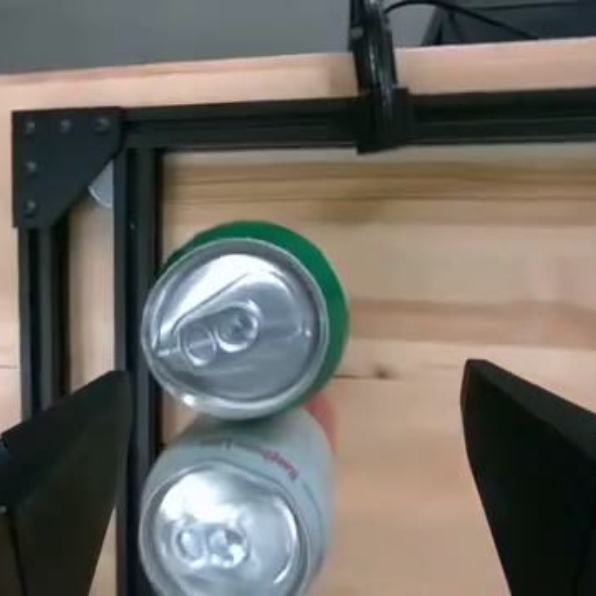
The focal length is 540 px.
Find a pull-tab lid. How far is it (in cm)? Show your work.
Pixel: (222, 537)
Opposite edges: (141, 528), (300, 528)
Apparent span = 300 − 141 = 159 px
Physical span ≈ 5.1 cm
Depth = focal length × physical span / apparent span = 540 × 5.1 / 159 = 17.3 cm
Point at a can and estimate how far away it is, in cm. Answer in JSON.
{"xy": [244, 330], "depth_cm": 15.7}
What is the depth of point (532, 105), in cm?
23.2
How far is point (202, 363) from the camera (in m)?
0.158
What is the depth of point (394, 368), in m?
0.265
